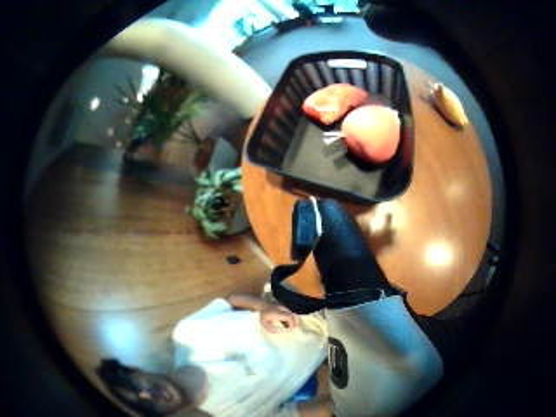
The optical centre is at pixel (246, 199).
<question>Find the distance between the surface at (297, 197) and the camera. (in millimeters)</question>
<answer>326 mm</answer>
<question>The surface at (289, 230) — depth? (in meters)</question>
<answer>0.331 m</answer>
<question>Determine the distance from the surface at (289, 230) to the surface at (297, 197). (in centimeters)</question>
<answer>8.7 cm</answer>
